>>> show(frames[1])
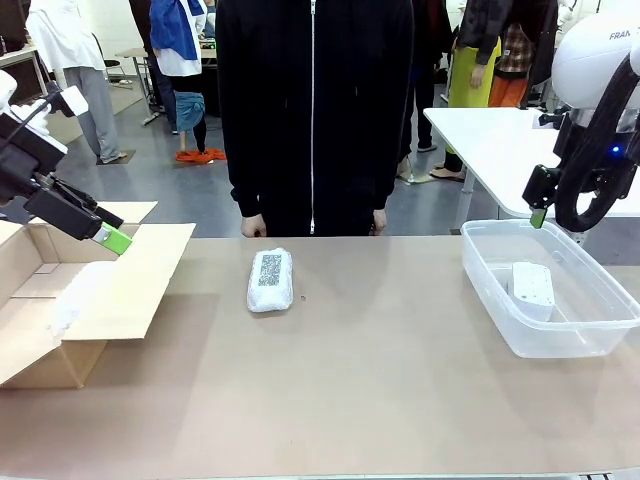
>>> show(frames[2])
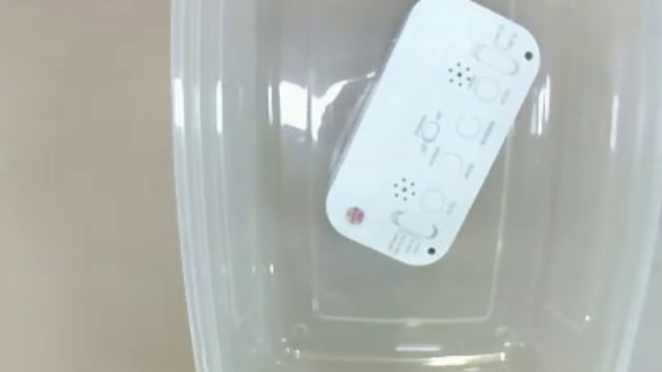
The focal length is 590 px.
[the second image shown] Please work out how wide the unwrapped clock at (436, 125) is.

about 7.0 cm

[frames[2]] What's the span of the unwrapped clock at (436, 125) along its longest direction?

about 13.5 cm

